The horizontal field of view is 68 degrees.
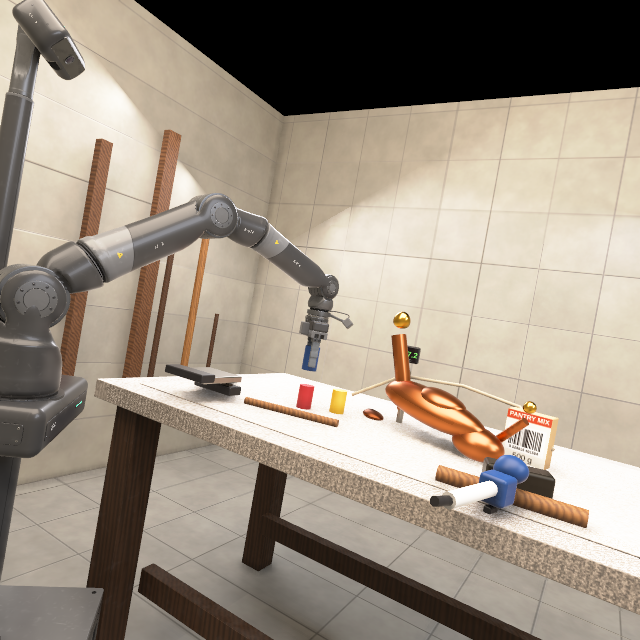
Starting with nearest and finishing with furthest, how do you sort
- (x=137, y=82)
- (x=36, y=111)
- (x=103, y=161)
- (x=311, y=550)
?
(x=311, y=550)
(x=36, y=111)
(x=103, y=161)
(x=137, y=82)

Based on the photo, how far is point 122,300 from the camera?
2.603 metres

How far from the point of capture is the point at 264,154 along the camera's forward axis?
3.394 metres

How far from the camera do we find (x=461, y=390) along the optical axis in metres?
2.698

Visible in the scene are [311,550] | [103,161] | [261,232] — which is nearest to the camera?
[261,232]

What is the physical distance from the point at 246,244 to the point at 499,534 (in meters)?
0.826

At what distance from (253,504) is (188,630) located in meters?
0.514

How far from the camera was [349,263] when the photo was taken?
3.132 metres

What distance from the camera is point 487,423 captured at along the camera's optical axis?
8.570ft

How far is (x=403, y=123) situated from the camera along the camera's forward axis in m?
3.011

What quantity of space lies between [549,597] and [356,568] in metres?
1.080

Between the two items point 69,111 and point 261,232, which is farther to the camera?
point 69,111

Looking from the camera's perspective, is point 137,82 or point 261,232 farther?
point 137,82

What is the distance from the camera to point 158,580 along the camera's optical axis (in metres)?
1.335

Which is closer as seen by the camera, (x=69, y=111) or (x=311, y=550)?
(x=311, y=550)

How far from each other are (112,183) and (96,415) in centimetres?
123.5

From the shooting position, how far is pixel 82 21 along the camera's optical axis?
2195mm

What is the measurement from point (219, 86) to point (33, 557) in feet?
8.677

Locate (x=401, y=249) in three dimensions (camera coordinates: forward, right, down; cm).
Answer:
(295.1, 50.6, -43.7)

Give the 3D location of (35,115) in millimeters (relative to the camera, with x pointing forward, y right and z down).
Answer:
(2089, -1250, -898)

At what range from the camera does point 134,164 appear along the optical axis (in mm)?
2535

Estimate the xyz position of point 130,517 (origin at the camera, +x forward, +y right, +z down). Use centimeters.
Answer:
(131.7, -52.5, 54.7)

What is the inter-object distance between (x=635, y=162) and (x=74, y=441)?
3183mm
